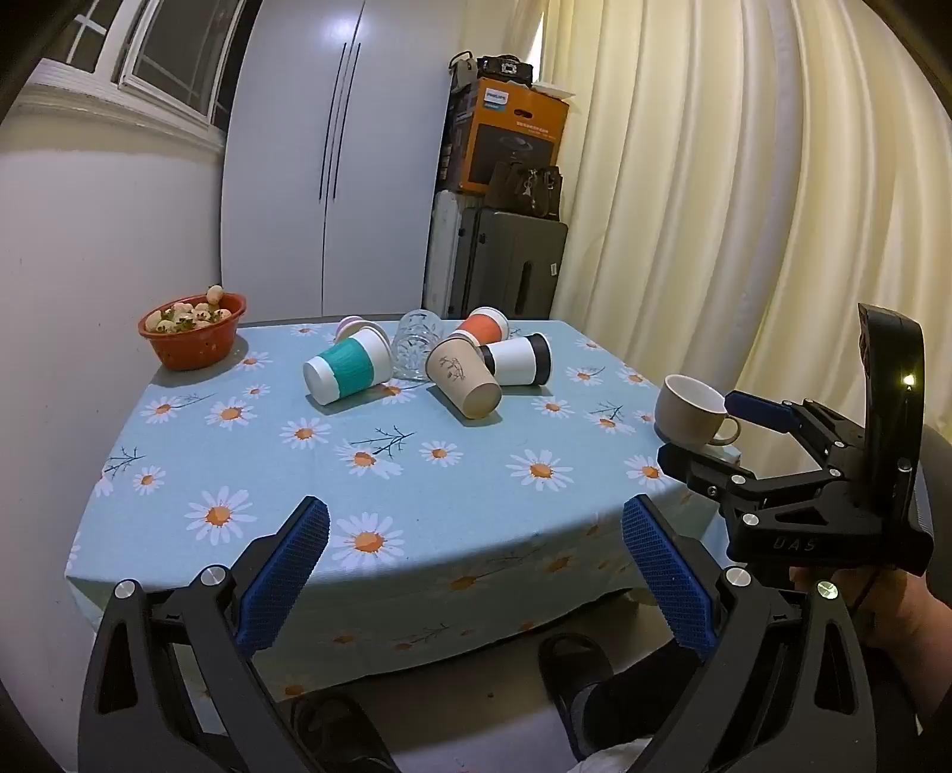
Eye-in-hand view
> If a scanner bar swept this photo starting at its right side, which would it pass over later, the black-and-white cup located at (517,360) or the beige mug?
the black-and-white cup
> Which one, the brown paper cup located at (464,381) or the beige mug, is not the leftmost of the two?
the beige mug
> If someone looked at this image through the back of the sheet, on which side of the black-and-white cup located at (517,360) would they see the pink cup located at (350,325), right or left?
right
